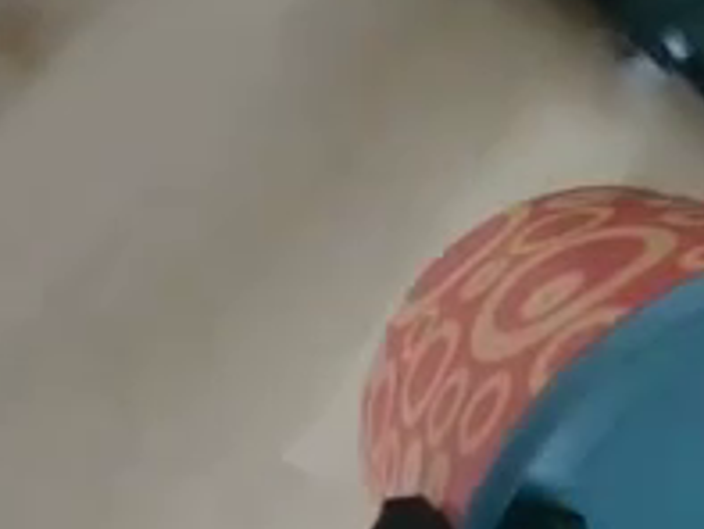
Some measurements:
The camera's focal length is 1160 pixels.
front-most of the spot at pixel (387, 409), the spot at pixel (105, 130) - The spot at pixel (387, 409).
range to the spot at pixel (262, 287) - 0.407 metres.
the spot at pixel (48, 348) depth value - 0.371 metres.
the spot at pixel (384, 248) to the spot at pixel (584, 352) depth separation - 0.334 metres.
